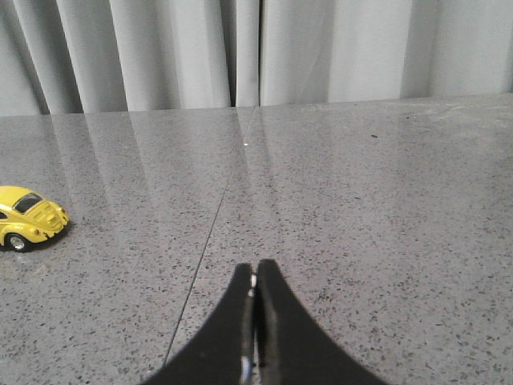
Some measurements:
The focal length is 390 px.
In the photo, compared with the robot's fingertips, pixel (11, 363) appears lower.
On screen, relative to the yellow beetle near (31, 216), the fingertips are lower.
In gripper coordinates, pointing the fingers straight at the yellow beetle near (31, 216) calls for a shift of 17.7cm to the left and 6.2cm down.
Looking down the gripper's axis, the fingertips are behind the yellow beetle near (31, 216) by 18.1cm.
